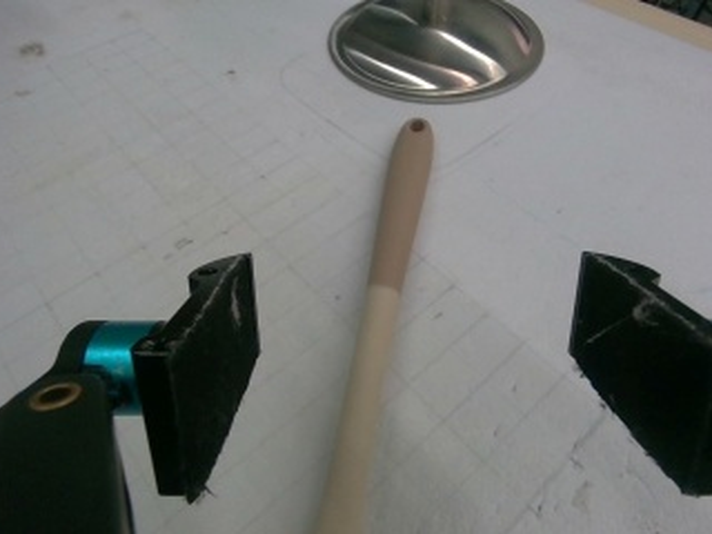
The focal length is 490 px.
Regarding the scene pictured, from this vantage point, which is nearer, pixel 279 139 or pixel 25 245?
pixel 25 245

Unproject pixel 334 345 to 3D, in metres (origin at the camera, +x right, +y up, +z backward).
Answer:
(-0.009, -0.033, -0.201)

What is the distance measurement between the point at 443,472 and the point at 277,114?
0.22 meters

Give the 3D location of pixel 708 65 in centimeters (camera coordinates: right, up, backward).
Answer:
(22.7, 13.0, -30.4)

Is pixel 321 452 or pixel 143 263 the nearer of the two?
pixel 321 452

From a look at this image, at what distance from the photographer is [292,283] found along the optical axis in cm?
22.0

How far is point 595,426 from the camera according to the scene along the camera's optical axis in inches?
6.96

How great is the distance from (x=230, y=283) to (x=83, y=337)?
0.03 meters

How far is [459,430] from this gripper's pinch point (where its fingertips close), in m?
0.09

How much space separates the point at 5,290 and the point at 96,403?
0.687ft

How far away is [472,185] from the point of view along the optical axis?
25.1 centimetres

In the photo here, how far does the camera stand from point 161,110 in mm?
303

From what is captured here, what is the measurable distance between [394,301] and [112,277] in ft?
0.44

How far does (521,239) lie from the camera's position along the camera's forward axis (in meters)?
0.23

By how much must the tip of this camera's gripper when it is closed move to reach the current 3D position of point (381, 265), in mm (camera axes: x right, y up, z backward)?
(0, 7, -98)

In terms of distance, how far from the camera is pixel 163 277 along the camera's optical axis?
226mm

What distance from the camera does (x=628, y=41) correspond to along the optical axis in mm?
325

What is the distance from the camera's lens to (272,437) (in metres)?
0.18

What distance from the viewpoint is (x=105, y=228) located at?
246mm

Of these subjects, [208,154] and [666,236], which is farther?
[208,154]

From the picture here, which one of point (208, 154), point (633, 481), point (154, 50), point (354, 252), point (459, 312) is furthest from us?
point (154, 50)

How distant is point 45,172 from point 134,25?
162 millimetres

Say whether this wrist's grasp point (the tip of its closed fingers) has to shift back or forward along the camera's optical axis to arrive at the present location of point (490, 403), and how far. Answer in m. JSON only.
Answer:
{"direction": "forward", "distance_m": 0.071}

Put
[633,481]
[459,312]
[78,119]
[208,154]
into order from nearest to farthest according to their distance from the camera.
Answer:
[633,481] < [459,312] < [208,154] < [78,119]

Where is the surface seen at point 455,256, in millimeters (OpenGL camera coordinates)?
(46, 5, -225)

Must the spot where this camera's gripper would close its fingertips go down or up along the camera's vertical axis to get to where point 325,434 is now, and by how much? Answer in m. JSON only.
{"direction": "down", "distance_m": 0.056}

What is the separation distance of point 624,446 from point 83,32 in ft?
1.42
